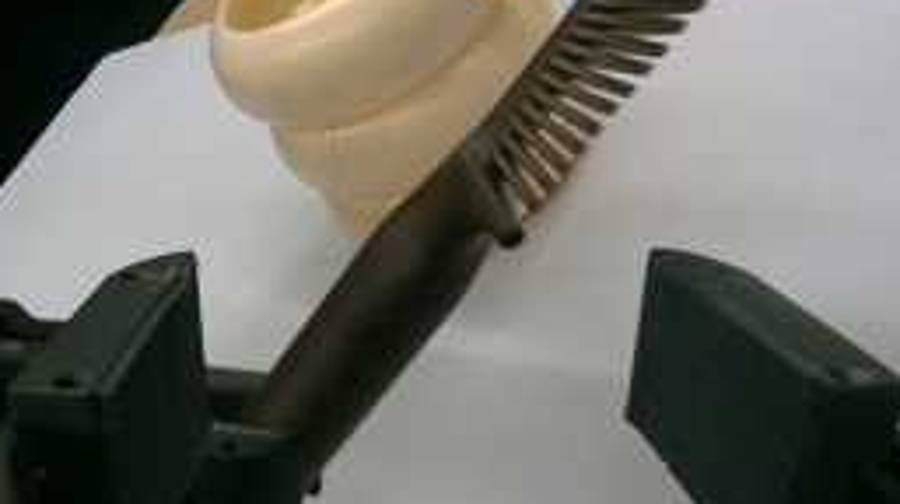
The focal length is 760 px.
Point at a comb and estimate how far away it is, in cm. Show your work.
Location: (407, 278)
Edges: (469, 135), (544, 198)
Apparent span = sqrt((544 - 469)^2 + (198 - 135)^2) = 98 px
Real span: about 1.5 cm
Distance from the camera = focal length * real span / apparent span = 760 * 1.5 / 98 = 11.6 cm
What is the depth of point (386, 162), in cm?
23.1
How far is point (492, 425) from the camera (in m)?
0.218
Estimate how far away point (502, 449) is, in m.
0.212
